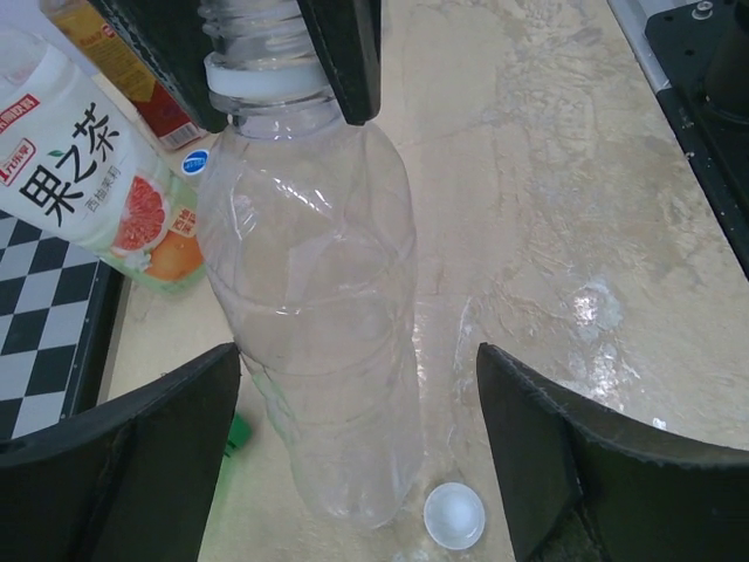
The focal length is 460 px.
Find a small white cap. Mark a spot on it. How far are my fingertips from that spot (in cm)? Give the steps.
Where the fingertips would meet: pixel (356, 360), depth ≈ 14.8 cm
Small white cap: pixel (453, 508), depth ≈ 23.7 cm
Ahead = object depth - fingertip depth = 23.7 - 14.8 = 8.9 cm
Right of the fingertips ≈ 4.6 cm
Down from the fingertips ≈ 9.3 cm
Straight-line distance = √(ahead² + right² + down²) = √(8.9² + 4.6² + 9.3²) = 13.7 cm
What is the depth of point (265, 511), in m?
0.268
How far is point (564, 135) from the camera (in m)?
0.333
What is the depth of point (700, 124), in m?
0.299
